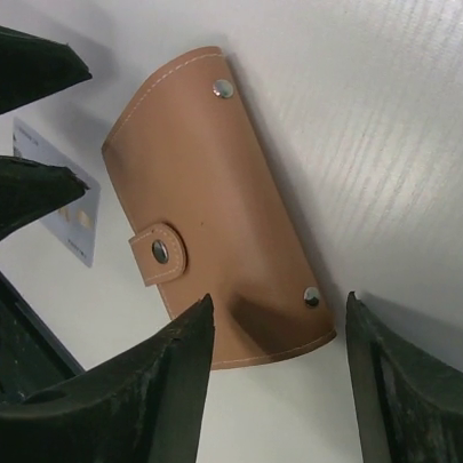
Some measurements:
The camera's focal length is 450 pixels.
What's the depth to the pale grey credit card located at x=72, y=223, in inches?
10 inches from the camera.
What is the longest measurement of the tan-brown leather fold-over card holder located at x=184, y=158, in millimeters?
About 104 millimeters, I think.
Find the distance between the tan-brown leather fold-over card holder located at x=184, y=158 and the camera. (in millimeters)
Somewhere near 151 millimeters.
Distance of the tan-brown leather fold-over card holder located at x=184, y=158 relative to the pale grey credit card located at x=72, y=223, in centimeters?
Just about 13 centimeters.
